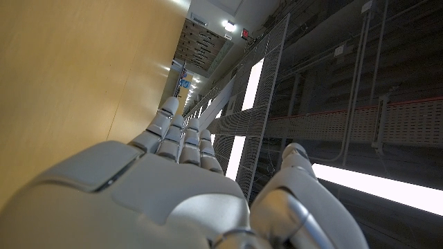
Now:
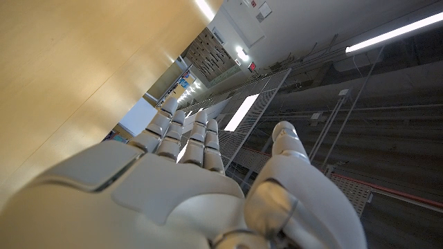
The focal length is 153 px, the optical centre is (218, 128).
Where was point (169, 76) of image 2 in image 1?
[170, 83]
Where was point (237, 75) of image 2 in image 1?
[232, 50]
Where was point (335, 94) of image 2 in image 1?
[355, 14]
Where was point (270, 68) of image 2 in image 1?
[264, 25]
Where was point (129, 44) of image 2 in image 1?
[121, 56]
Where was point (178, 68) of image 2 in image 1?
[174, 71]
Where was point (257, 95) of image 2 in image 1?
[262, 60]
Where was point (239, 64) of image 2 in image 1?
[230, 38]
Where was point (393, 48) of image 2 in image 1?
out of view
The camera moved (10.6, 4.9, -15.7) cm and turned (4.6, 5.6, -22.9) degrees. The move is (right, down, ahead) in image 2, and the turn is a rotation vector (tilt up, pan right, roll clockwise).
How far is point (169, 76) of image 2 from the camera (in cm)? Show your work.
Same point in image 1: (170, 83)
Lens distortion: small
Without the rotation = (170, 83) rotated by (-4.6, -5.6, 22.9) degrees = (174, 77)
Parallax in x = 174 - 169 = 5 px, too small to triangulate
Depth: about 364.9 cm
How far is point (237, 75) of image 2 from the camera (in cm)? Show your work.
Same point in image 1: (232, 50)
Lens distortion: small, but non-square pixels can throw off triangulation
Depth: about 531.9 cm
